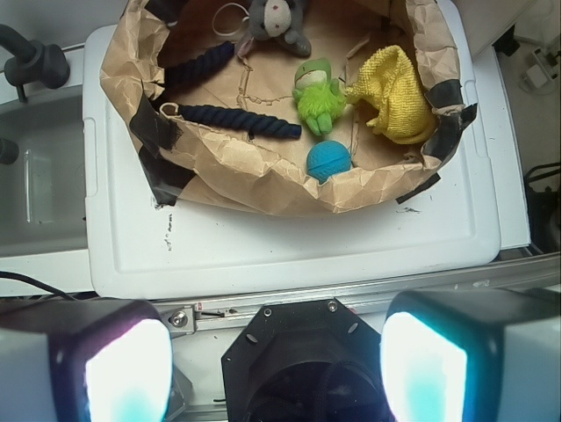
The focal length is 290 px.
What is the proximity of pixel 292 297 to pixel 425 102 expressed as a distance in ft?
0.661

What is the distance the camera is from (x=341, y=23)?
0.291 m

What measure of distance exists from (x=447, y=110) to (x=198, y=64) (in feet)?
0.763

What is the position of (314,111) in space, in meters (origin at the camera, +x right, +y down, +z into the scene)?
(0.045, -0.097, 0.270)

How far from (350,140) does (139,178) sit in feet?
0.710

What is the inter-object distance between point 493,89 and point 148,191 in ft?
1.240

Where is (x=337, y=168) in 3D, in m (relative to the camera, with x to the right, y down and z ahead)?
(0.064, -0.042, 0.260)

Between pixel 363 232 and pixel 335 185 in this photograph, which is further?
pixel 363 232

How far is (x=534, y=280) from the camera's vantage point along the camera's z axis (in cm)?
27.4

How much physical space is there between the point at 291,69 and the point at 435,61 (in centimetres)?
15.2

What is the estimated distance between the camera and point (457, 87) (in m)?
0.189

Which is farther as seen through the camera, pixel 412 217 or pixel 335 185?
pixel 412 217

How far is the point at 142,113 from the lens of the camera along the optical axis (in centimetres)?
19.6

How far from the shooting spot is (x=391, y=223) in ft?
0.925

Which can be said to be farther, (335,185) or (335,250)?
(335,250)

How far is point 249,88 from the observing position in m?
0.304

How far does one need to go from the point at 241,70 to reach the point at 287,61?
0.051 metres

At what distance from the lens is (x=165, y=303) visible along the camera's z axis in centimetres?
28.1

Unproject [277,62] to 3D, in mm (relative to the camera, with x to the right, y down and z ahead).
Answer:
(11, -164, 306)

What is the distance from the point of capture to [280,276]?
280 mm

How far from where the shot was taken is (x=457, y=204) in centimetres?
28.3
